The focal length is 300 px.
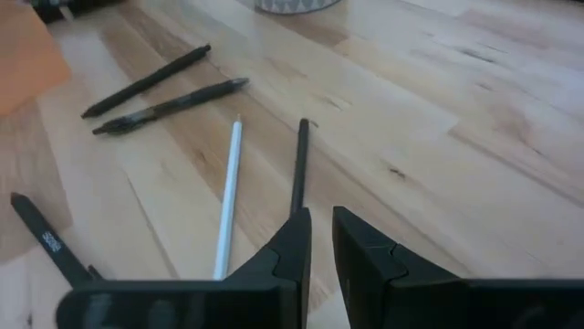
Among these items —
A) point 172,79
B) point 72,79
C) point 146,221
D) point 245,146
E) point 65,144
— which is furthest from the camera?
point 72,79

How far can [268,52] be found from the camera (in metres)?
0.31

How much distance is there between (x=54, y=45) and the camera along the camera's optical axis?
31.1 cm

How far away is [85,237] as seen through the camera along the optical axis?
0.638 feet

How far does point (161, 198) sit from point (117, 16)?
1.195 feet

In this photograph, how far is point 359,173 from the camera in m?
0.20

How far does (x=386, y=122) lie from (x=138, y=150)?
201 mm

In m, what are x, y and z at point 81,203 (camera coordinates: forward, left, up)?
(0.213, 0.154, -0.027)

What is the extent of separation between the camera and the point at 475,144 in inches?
8.00

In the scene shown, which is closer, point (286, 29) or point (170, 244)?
point (170, 244)

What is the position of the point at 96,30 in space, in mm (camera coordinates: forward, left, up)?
(406, 272, 187)

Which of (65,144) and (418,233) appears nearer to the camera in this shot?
(418,233)

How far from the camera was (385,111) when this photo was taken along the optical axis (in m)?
0.24

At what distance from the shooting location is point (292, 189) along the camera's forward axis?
0.20 meters

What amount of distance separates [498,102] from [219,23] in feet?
1.05

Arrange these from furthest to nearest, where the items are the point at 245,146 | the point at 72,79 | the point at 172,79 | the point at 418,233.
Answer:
the point at 72,79 → the point at 172,79 → the point at 245,146 → the point at 418,233

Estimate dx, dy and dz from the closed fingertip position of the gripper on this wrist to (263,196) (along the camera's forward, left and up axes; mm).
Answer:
(89, 30, -2)

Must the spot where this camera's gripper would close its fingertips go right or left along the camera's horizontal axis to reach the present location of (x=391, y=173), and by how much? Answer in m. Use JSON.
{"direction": "right", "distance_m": 0.055}

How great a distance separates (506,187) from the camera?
180 millimetres

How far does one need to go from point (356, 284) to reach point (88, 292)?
6.2 centimetres

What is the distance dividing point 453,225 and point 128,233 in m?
0.20

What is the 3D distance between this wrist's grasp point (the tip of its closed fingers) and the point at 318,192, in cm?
8.6

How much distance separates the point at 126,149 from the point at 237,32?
193 mm

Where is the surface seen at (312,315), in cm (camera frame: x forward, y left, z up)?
(14.8, -1.0, -7.5)

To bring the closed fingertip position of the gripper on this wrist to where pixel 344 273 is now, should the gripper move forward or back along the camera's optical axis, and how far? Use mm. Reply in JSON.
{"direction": "back", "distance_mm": 20}

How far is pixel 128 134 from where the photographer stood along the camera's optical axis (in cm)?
25.6

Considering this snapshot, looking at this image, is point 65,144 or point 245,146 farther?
point 65,144
